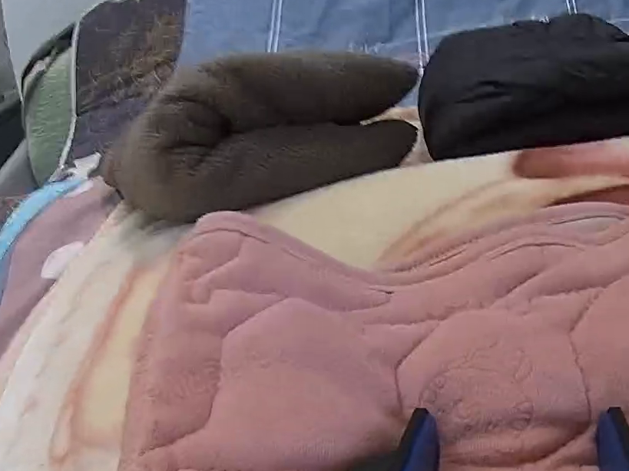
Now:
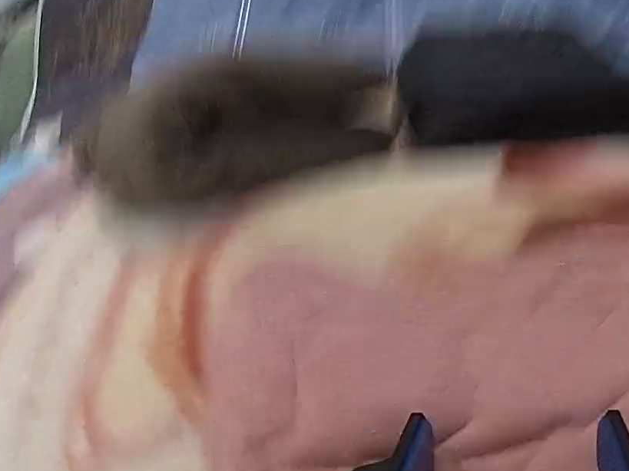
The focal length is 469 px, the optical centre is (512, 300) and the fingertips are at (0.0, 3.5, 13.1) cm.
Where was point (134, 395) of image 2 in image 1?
[123, 390]
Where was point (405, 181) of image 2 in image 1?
[416, 179]
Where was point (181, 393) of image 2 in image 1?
[172, 387]
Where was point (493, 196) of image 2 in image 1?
[507, 192]
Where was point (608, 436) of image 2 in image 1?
[609, 433]
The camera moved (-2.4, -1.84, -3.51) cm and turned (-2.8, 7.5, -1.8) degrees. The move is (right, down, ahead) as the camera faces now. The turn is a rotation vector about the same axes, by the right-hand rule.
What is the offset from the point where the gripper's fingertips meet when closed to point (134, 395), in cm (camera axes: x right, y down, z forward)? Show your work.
Match in image 1: (123, 390)
Lens distortion: too large to triangulate
Depth by eye ≈ 18.7 cm
Right of the camera ≈ -20.3 cm
Down from the camera ≈ 5.1 cm
From the fingertips = (right, down, depth) - fingertips = (-20.3, 5.1, 18.7) - (0.0, 3.5, 13.1) = (-20.3, 1.6, 5.6) cm
Between the fingers? no
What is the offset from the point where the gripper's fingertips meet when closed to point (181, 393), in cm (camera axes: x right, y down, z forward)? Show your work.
Match in image 1: (172, 387)
Lens distortion: too large to triangulate
Depth by eye ≈ 19.3 cm
Right of the camera ≈ -17.0 cm
Down from the camera ≈ 4.8 cm
From the fingertips = (right, down, depth) - fingertips = (-17.0, 4.8, 19.3) - (0.0, 3.5, 13.1) = (-17.0, 1.3, 6.2) cm
Between the fingers? no
